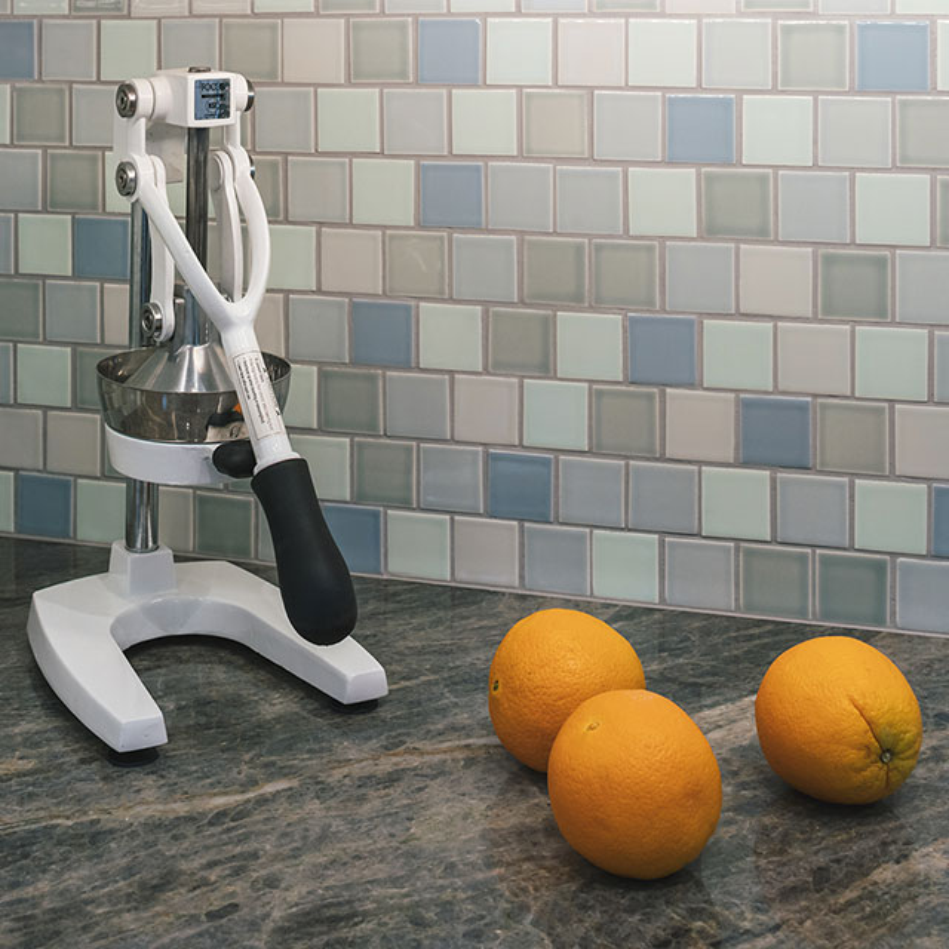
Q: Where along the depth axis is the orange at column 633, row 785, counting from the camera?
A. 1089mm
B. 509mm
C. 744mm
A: A
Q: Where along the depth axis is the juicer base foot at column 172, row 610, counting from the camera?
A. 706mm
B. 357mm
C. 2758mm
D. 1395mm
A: D
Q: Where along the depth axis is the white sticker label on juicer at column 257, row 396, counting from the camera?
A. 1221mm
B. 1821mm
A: A
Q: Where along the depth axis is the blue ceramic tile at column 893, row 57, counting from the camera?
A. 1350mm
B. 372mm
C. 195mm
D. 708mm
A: A
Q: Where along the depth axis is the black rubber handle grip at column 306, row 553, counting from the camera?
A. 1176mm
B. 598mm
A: A
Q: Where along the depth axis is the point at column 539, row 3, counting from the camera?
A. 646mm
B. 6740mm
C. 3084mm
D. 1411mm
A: D
